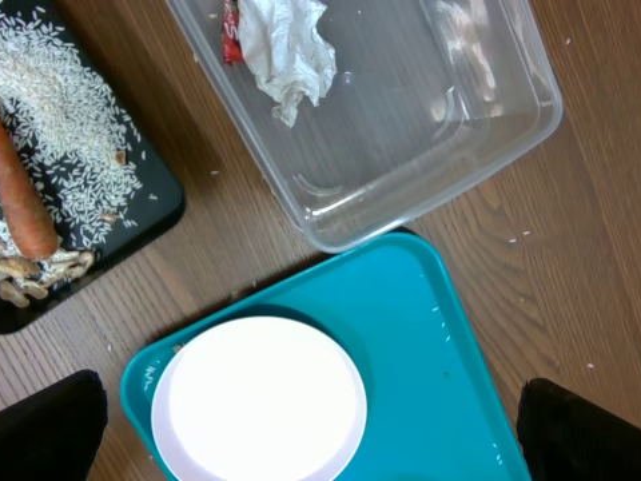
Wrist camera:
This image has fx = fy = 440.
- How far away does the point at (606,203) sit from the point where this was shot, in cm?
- 41.1 cm.
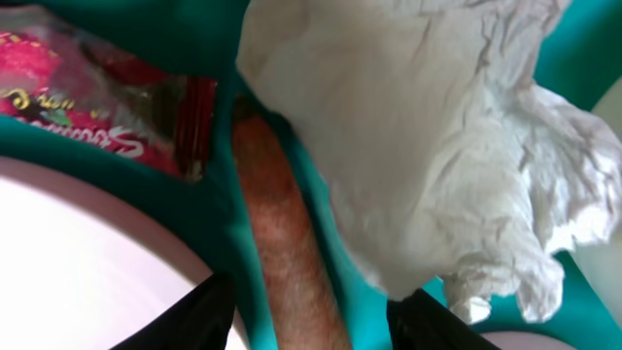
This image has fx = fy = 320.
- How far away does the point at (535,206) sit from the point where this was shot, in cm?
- 6.4 cm.
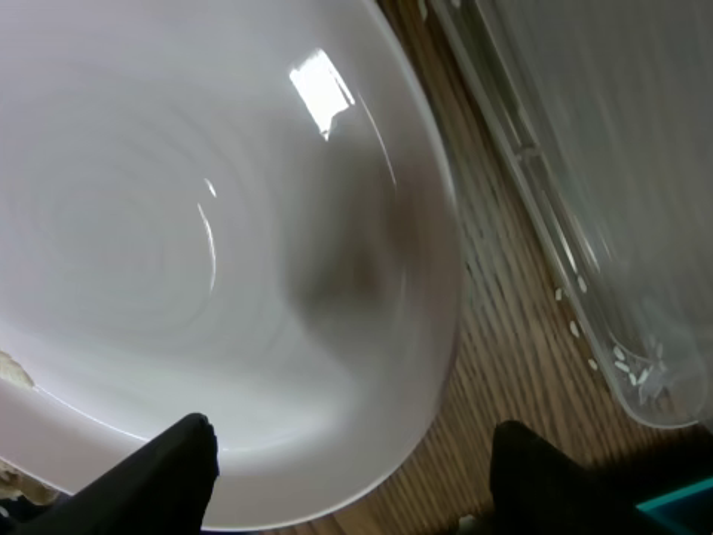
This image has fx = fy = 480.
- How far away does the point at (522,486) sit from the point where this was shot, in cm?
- 7.9 cm.
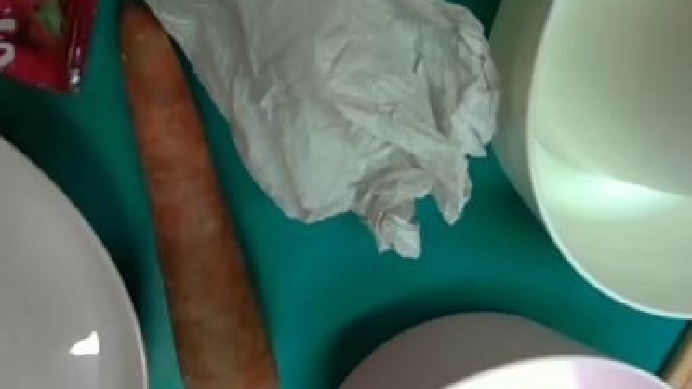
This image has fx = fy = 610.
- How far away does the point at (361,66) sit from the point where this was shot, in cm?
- 13.4 cm.
